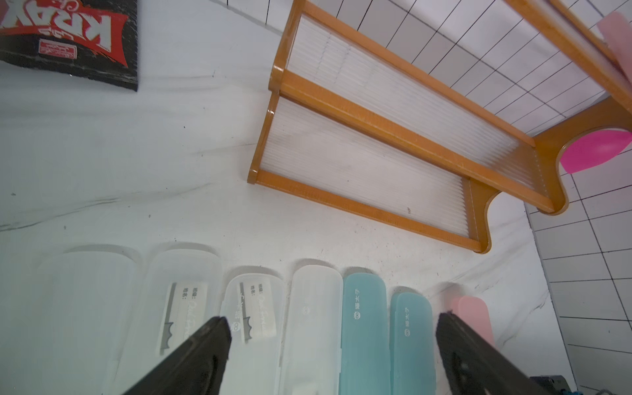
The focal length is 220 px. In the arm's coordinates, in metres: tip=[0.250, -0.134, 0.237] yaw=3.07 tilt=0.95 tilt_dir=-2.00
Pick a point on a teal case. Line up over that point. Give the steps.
Teal case: pixel (365, 369)
Going straight down, the gripper lands at: (249, 306)
Gap right in the image ≈ 0.164 m
Gap up in the image ≈ -0.078 m
Image right, in the arm's axes = (cos(yaw), sin(yaw)) = (cos(3.07), sin(3.07)) = (-0.997, 0.072)
Image up, in the arm's axes = (-sin(yaw), cos(yaw)) = (-0.072, -0.997)
Move = gap right * image right + gap up * image up = 0.164 * (-0.997, 0.072) + (-0.078) * (-0.072, -0.997) = (-0.158, 0.090) m
New position = tip + move = (0.250, -0.134) + (-0.158, 0.090) = (0.092, -0.044) m
Distance to move = sqrt((-0.158)^2 + 0.090^2) = 0.182 m
Lined up to begin with (within 0.02 m)? 0.182 >= 0.02, so no
